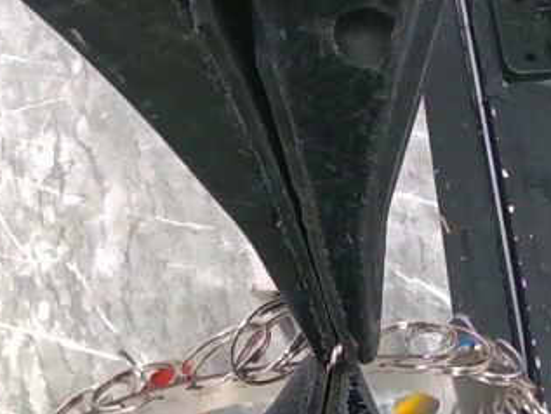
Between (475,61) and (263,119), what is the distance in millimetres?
326

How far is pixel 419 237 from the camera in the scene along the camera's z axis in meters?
0.350

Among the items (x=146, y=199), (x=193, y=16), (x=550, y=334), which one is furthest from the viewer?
(x=146, y=199)

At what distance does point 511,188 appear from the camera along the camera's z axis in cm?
35.5

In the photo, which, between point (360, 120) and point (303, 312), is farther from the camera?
point (303, 312)

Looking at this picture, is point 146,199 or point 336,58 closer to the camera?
point 336,58

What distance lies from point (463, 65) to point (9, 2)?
26.6 centimetres

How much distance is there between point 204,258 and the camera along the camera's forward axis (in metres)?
0.357

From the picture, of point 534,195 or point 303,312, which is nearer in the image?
point 303,312

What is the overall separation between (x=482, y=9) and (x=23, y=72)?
0.866ft

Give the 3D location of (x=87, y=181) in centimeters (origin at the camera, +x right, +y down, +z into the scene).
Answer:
(-9.8, -1.2, 38.1)

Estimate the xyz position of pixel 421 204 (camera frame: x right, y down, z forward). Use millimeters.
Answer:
(78, -1, 357)

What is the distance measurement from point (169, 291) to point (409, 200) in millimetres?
133

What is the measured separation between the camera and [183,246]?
0.361 meters

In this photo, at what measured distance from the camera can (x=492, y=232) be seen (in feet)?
1.146

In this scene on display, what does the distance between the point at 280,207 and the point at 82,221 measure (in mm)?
284

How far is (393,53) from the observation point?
0.273ft

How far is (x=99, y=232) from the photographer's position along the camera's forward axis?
0.368m

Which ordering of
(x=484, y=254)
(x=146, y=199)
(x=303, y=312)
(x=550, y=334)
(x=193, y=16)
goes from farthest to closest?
(x=146, y=199), (x=484, y=254), (x=550, y=334), (x=303, y=312), (x=193, y=16)

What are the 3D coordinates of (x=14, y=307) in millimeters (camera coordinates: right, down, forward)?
(-130, 51, 356)

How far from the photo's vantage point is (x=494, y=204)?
35.5 centimetres

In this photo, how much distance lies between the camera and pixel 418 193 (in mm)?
360

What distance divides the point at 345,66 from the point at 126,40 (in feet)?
0.084
